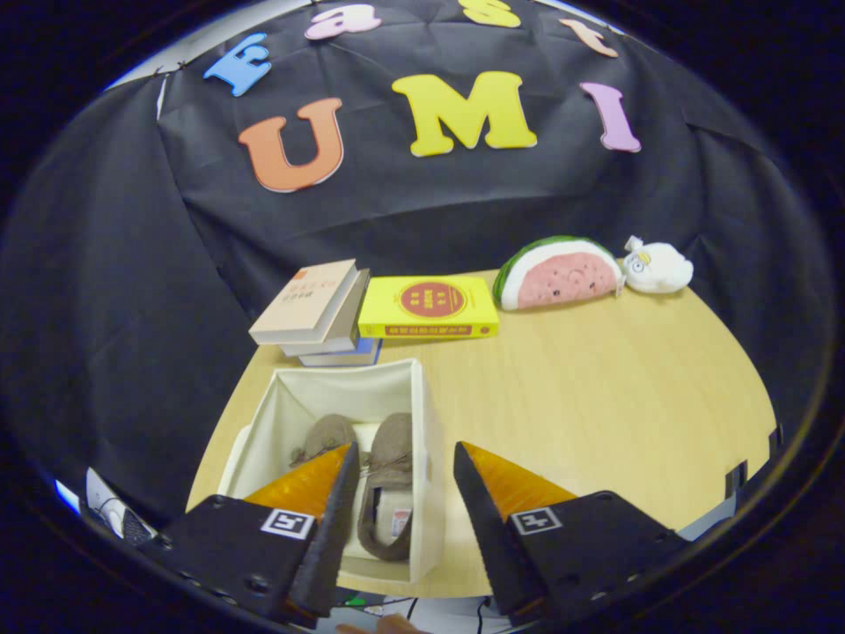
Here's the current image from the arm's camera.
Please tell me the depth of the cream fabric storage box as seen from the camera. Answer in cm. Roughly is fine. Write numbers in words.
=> Twenty-four centimetres
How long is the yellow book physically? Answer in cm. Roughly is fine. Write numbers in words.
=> Twenty-six centimetres
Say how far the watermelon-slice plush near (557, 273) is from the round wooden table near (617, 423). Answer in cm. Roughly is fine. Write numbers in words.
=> Thirty-four centimetres
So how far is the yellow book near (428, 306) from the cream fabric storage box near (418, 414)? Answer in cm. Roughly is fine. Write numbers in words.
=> Thirty-three centimetres
